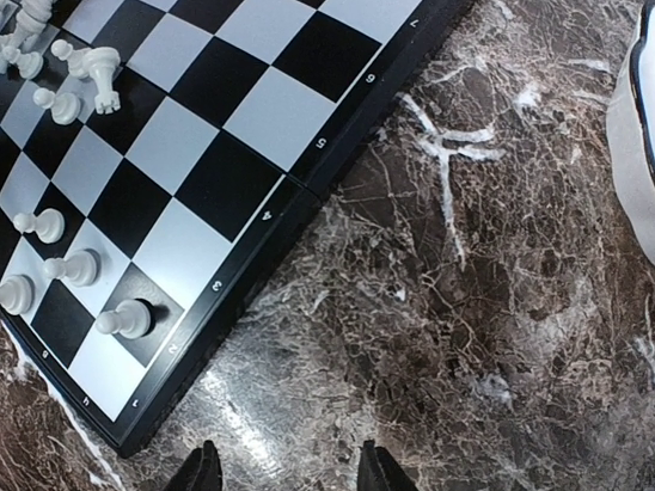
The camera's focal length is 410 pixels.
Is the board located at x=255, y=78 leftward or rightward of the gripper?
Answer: Left
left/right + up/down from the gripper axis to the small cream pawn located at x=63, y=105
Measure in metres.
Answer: 0.107 m to the left, 0.081 m up
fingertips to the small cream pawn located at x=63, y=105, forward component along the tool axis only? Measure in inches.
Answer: About 4.7 in
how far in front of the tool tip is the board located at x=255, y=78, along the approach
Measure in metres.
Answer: About 0.104 m
